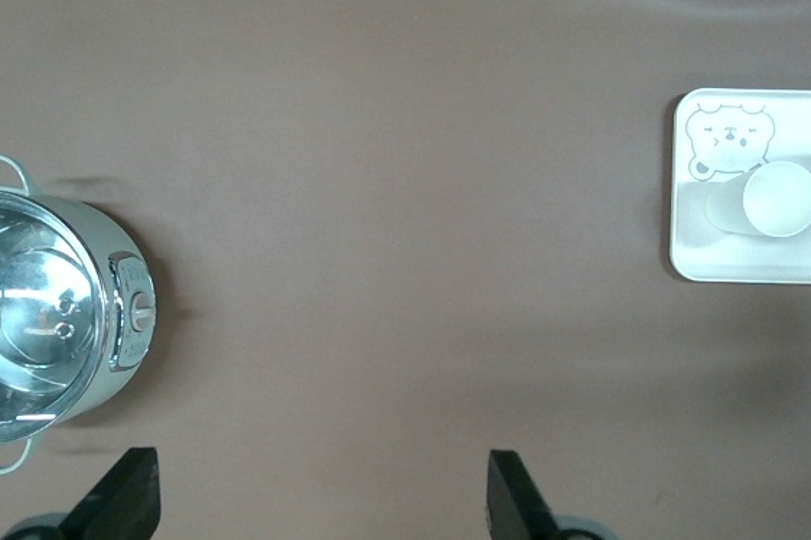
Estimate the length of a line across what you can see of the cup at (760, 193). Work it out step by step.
Real size ~ 6.9 cm
Opposite edges: (760, 166), (760, 234)
Size in the image = 234 - 166 = 68 px
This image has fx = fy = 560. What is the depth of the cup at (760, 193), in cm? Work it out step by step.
Distance from the camera = focal length * real size / size in the image = 560 * 6.9 / 68 = 56.8 cm
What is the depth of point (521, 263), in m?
0.650
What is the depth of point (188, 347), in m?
0.657
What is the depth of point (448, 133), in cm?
65.0
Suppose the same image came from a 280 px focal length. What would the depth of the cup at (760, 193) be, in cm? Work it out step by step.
Distance from the camera = focal length * real size / size in the image = 280 * 6.9 / 68 = 28.4 cm
